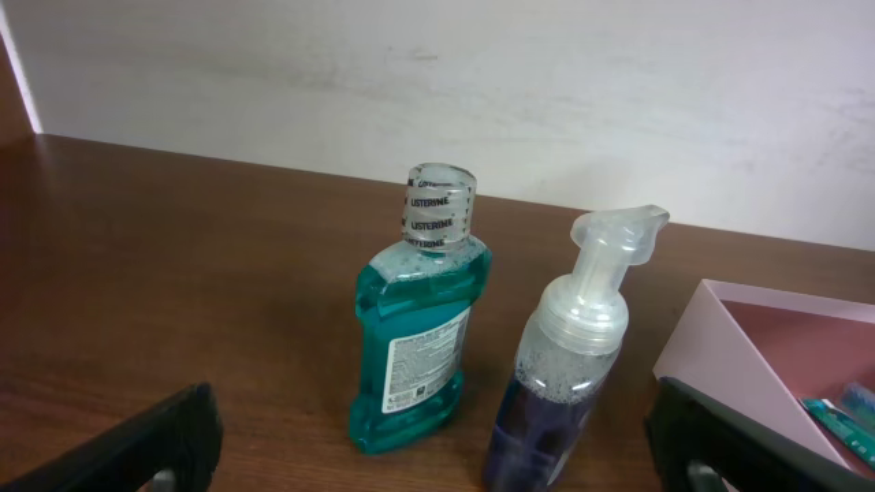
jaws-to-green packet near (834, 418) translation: Right: 29.5 centimetres, down: 18.6 centimetres, forward: 16.7 centimetres.
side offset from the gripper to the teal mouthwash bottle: Left: 0.8 centimetres.
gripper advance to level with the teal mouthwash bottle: 10.6 centimetres.
